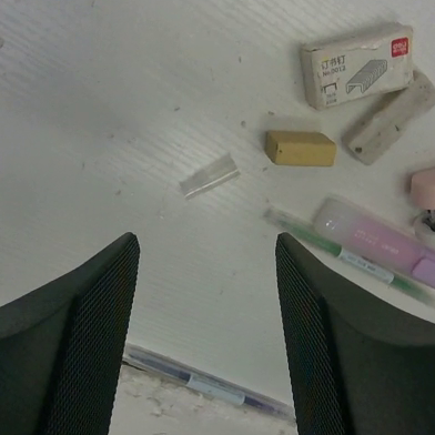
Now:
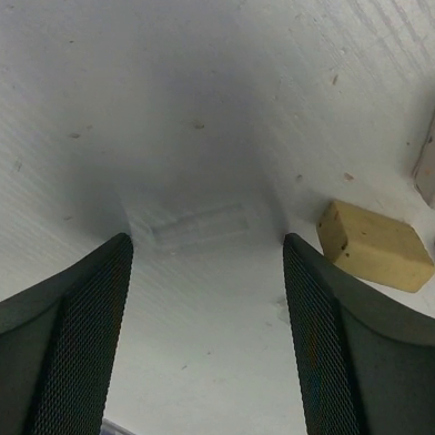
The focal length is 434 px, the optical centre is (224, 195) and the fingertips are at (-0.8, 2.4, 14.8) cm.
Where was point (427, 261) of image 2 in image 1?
[330, 143]
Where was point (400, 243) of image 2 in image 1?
[311, 139]
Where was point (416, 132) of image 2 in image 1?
[296, 75]
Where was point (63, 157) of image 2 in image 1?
[110, 152]
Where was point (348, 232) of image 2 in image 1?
[278, 140]
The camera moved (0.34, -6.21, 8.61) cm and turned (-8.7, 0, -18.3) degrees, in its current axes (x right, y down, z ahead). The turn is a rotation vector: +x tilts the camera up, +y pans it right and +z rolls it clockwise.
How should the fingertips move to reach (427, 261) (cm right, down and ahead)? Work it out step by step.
Same point in image 1: (330, 143)
Lens distortion: small
With the camera's turn undone = (330, 143) rotated by (8.7, 0, 18.3) degrees = (354, 113)
Disparity in y = 113 - 261 = -148 px
Pixels from centre = 113 - 195 = -82 px
Depth = (focal length * move down - pixels from centre * move ahead) / disparity = (434 * (-6.21) - (-82) * 8.61) / (-148) = (-2695.14 - (-706.02)) / (-148) = -1989.12 / (-148) = 13.4 cm
Right of the camera = (x - centre x) * depth / focal length = (427 - 224) * 13.4 / 434 = 6.3 cm
Down from the camera = (y - centre y) * depth / focal length = (261 - 195) * 13.4 / 434 = 2.0 cm
From the fingertips = (right, down, depth) - fingertips = (6.3, 2.0, 13.4) - (-0.8, 2.4, 14.8) = (7.1, -0.4, -1.4) cm
Between the fingers? no
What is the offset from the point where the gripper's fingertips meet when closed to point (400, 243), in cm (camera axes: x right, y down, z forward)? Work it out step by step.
Same point in image 1: (311, 139)
Lens distortion: small
With the camera's turn undone = (311, 139) rotated by (8.7, 0, 18.3) degrees = (337, 103)
Disparity in y = 103 - 243 = -140 px
Pixels from centre = 103 - 195 = -92 px
Depth = (focal length * move down - pixels from centre * move ahead) / disparity = (434 * (-6.21) - (-92) * 8.61) / (-140) = (-2695.14 - (-792.12)) / (-140) = -1903.02 / (-140) = 13.6 cm
Right of the camera = (x - centre x) * depth / focal length = (400 - 224) * 13.6 / 434 = 5.5 cm
Down from the camera = (y - centre y) * depth / focal length = (243 - 195) * 13.6 / 434 = 1.5 cm
From the fingertips = (right, down, depth) - fingertips = (5.5, 1.5, 13.6) - (-0.8, 2.4, 14.8) = (6.3, -0.9, -1.2) cm
Between the fingers? no
